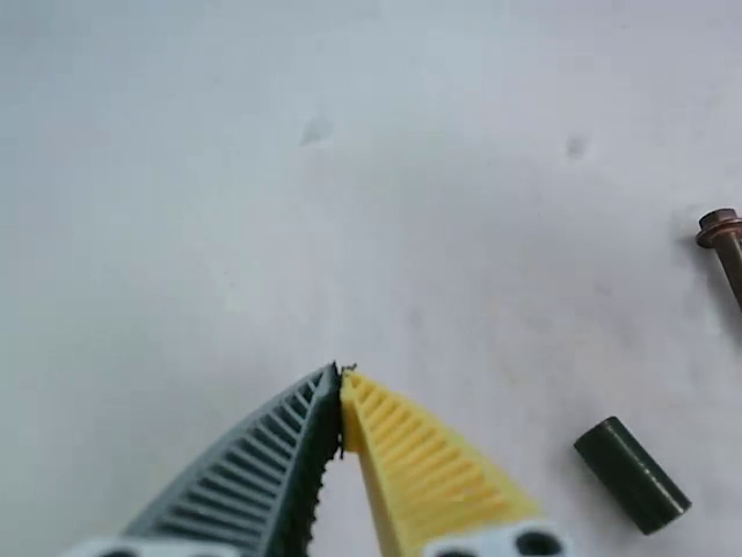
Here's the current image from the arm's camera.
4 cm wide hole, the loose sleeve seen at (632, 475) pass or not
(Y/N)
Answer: Y
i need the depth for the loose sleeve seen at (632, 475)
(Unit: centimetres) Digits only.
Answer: 16.6
